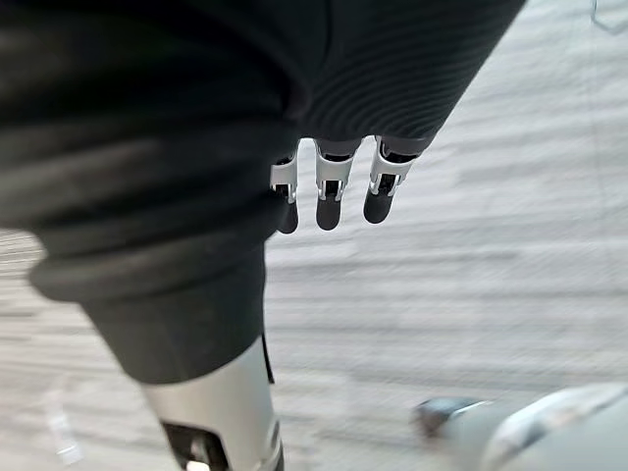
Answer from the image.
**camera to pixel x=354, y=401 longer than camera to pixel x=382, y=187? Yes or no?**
Yes.

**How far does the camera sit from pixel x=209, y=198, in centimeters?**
5.3 cm.

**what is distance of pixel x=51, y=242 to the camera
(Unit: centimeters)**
4.9 cm.

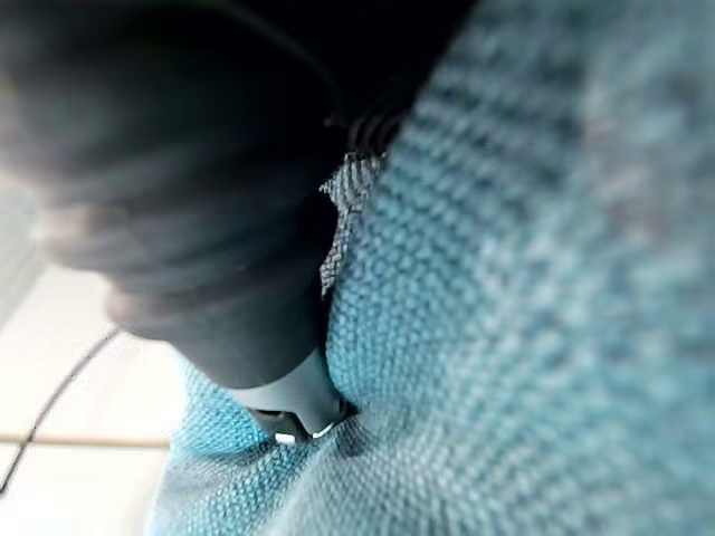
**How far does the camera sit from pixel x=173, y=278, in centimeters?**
4.6 cm.

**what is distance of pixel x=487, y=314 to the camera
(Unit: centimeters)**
4.2 cm.

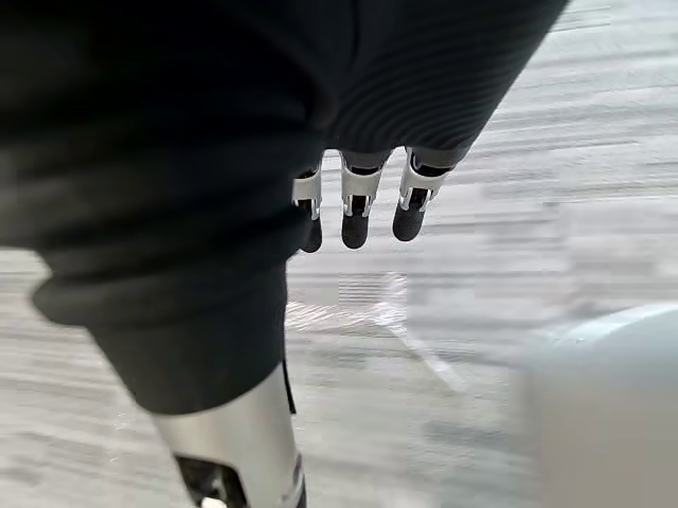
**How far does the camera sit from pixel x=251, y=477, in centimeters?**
6.9 cm.

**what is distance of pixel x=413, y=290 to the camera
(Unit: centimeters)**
54.9 cm.

